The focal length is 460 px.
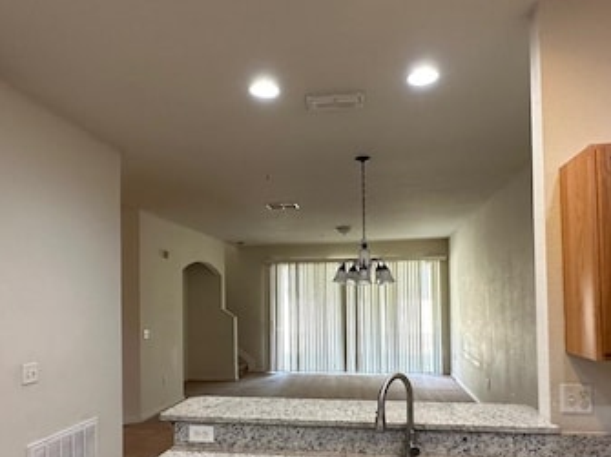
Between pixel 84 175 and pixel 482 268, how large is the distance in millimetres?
4914

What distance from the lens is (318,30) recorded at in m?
2.25

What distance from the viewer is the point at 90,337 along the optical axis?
324cm

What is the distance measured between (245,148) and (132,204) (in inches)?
100

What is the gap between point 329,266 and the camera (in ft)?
31.3

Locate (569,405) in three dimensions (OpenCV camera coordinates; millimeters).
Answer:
(1089, 738, 1791)

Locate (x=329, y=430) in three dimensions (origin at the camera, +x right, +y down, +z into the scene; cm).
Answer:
(10, 90, 190)

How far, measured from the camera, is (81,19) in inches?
84.1

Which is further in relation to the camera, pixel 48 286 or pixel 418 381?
pixel 418 381

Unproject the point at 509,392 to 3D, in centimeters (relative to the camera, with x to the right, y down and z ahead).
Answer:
(223, 182, 476)

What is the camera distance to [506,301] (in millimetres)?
4927

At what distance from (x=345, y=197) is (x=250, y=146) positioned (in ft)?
6.48

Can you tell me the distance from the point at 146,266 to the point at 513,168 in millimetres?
4472

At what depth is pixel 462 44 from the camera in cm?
239

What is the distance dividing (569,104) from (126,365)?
543 centimetres

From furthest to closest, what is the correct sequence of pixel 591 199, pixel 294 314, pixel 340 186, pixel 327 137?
pixel 294 314, pixel 340 186, pixel 327 137, pixel 591 199

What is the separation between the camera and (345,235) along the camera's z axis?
27.3 feet

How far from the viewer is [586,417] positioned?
1767 mm

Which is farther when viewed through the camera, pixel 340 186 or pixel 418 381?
pixel 418 381

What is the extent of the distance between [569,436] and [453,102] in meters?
2.07

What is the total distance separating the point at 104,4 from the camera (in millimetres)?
2043

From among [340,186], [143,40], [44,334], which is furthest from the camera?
[340,186]

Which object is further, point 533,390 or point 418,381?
point 418,381
